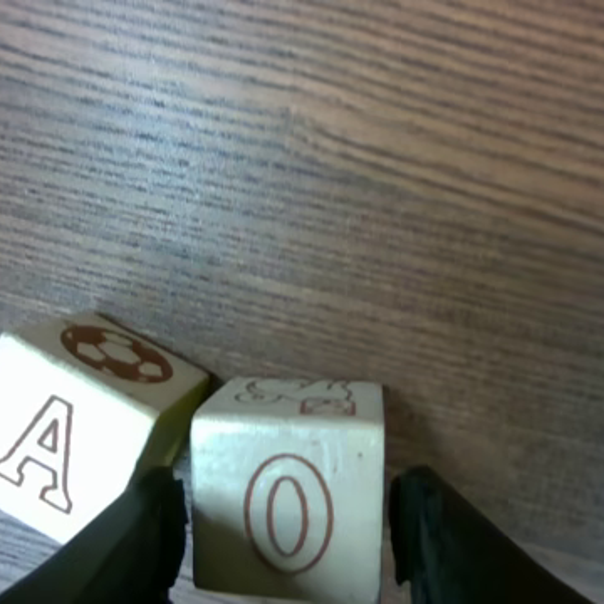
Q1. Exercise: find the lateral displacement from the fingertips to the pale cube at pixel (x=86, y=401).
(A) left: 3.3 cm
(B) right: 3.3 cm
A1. A

